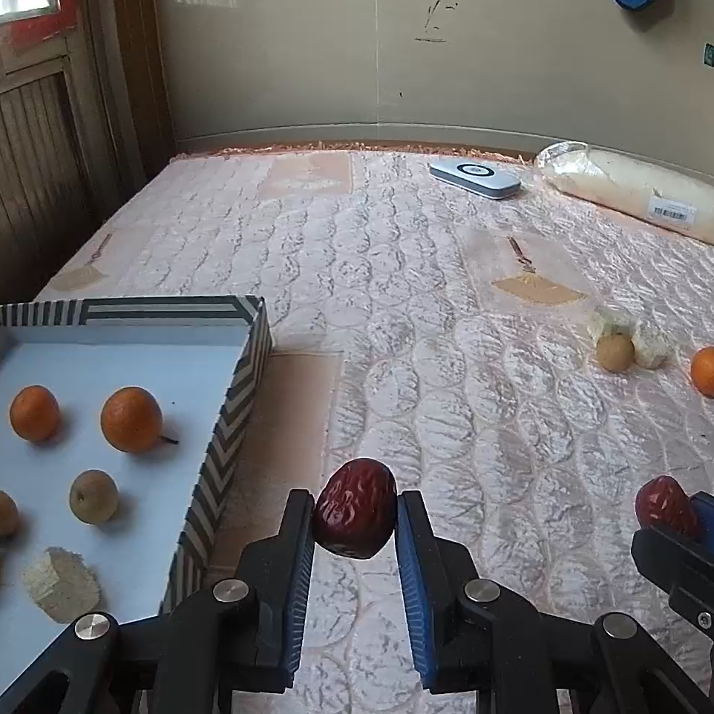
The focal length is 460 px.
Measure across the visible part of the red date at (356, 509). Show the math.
Real size ≈ 2.7 cm
Edges: (345, 555), (369, 458)
Size in pixels = sqrt((369 - 345)^2 + (555 - 458)^2) = 100 px
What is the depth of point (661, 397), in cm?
23.9
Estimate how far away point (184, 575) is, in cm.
14.9
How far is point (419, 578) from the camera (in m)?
0.085
